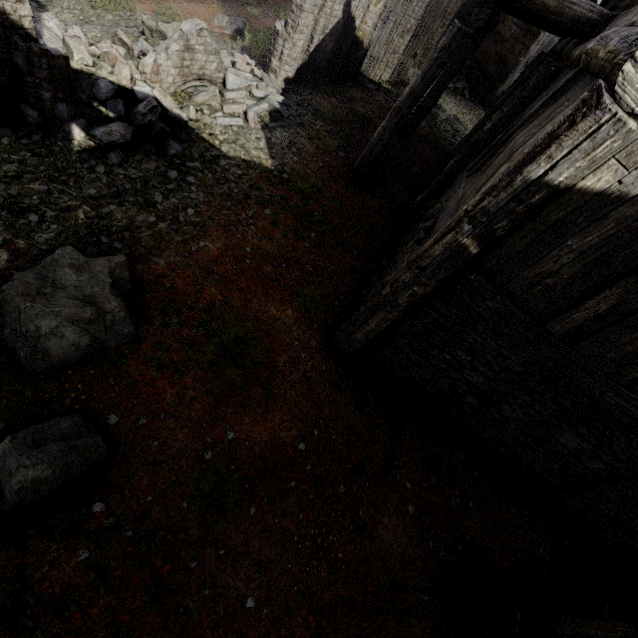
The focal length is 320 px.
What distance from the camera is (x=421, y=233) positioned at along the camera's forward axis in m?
5.67

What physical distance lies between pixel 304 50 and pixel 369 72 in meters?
6.11

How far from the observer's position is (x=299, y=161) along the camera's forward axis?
8633mm

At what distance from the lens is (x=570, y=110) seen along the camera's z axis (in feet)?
10.1

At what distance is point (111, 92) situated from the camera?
6.50 metres

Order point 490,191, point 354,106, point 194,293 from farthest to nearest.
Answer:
point 354,106
point 194,293
point 490,191

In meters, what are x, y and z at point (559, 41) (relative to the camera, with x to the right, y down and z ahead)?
(6.59, -7.60, 8.73)

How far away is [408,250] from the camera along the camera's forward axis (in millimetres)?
6359

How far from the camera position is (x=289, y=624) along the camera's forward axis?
12.6ft

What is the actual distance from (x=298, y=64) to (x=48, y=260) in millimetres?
10181

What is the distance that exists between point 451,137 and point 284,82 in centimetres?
840

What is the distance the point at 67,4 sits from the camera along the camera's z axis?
9.95 metres

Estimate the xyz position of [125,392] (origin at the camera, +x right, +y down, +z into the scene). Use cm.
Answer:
(-270, 102, 445)

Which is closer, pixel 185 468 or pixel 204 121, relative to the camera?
pixel 185 468

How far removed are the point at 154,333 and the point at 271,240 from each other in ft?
10.1

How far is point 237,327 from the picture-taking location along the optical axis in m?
5.29

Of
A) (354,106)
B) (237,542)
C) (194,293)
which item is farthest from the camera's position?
(354,106)

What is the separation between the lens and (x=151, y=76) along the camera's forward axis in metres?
7.36

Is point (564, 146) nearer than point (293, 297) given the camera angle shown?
Yes

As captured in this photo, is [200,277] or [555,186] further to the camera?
[200,277]

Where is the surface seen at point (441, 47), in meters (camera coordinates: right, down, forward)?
(2.56, -5.68, 6.68)

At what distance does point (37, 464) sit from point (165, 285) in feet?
9.91

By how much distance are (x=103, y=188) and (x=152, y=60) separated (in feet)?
12.1
